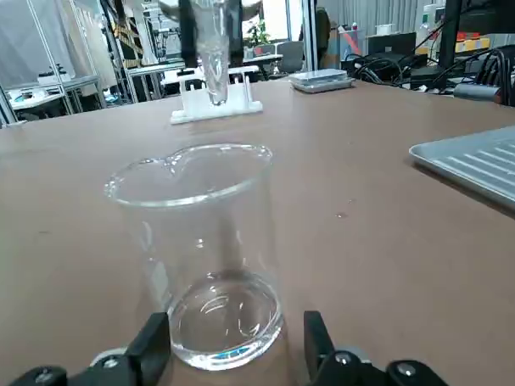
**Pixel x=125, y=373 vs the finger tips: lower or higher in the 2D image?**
lower

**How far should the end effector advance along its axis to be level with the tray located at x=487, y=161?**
approx. 0.199 m

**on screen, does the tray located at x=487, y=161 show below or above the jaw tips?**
above

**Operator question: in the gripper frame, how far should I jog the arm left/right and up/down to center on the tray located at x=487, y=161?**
right 0.250 m, then up 0.078 m

